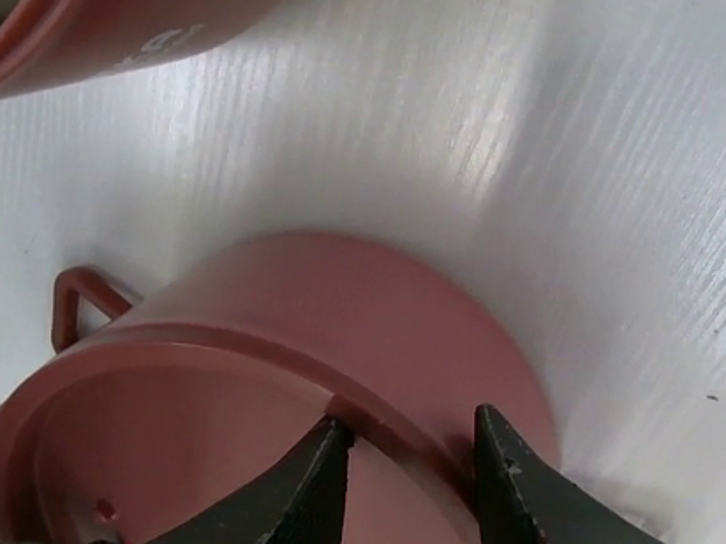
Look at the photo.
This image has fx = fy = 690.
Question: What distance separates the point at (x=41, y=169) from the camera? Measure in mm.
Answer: I'd say 234 mm.

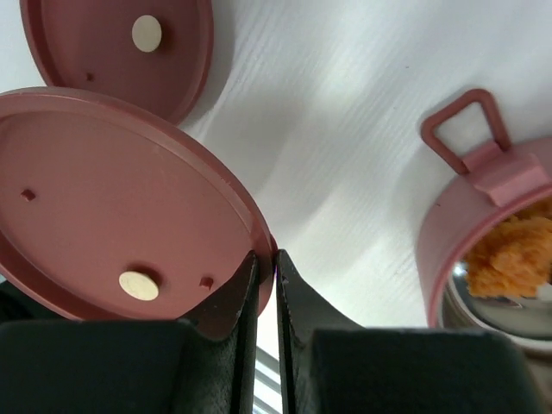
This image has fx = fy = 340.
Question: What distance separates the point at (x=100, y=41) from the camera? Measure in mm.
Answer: I'd say 228 mm.

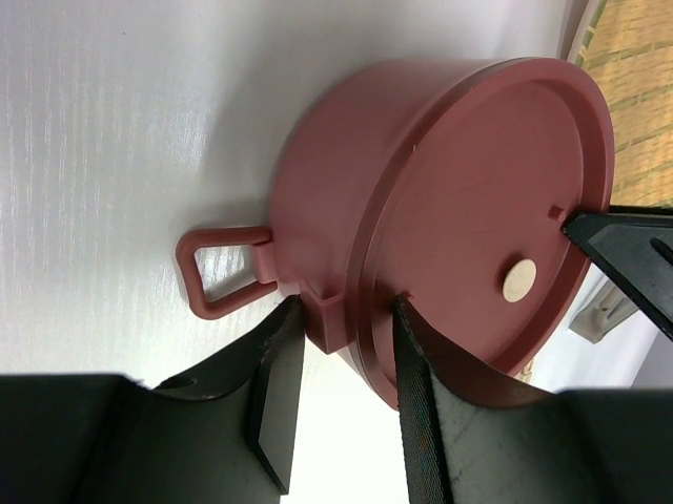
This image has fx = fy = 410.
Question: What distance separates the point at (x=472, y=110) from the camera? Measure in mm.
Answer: I'd say 128 mm.

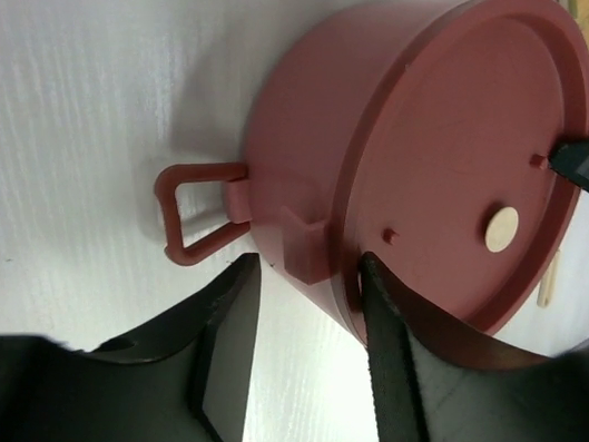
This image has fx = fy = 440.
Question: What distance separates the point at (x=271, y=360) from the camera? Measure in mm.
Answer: I'd say 228 mm.

